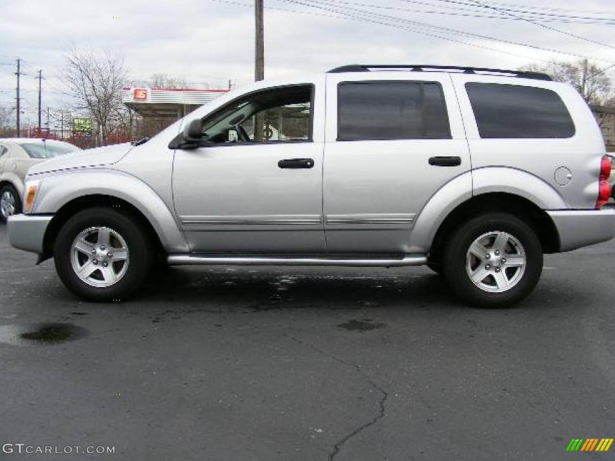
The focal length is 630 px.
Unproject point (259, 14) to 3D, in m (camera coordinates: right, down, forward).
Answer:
(-1.60, -7.23, 20.96)

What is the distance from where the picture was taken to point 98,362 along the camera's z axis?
4008 mm

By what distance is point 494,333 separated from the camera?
4654mm

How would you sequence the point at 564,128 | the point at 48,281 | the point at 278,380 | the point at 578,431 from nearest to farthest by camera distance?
the point at 578,431
the point at 278,380
the point at 564,128
the point at 48,281

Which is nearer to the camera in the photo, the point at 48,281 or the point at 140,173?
the point at 140,173

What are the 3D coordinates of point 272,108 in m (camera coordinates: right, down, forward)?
(-0.32, -1.11, 5.73)

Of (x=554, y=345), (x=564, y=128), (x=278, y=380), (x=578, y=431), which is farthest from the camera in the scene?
(x=564, y=128)

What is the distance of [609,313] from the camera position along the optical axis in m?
5.29

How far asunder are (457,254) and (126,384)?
286 centimetres

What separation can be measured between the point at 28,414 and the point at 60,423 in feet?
0.74

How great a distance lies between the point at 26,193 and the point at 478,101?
13.0ft

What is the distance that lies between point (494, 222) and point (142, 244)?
2.94m

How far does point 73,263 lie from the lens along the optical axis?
538cm

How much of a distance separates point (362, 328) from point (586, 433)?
1988 millimetres

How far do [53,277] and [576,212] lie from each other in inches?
203

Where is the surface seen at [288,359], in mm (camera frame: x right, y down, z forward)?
(-127, 839, 4080)

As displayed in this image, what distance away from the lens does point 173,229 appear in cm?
526

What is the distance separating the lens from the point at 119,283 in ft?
17.6

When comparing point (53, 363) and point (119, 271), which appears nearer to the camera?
point (53, 363)

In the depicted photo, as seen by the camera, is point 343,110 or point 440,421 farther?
point 343,110

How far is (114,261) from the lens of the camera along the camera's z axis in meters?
5.41

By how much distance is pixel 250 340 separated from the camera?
4478 millimetres

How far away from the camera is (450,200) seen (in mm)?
5070
